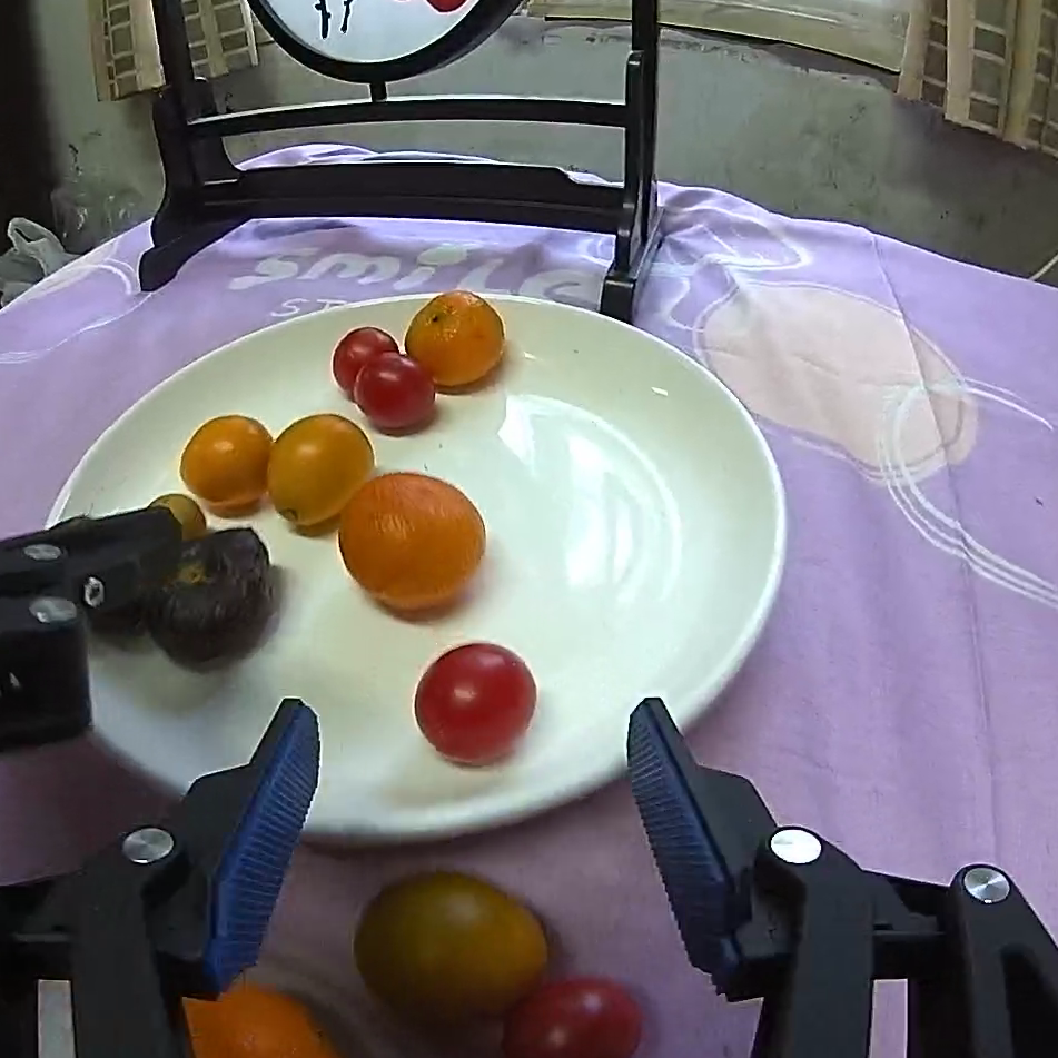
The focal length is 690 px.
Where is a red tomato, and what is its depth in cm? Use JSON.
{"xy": [357, 346], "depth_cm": 28.6}
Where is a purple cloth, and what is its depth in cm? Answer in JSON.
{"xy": [1037, 648], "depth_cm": 18.3}
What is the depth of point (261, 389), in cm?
29.8
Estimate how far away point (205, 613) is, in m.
0.191
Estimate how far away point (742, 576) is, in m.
0.190
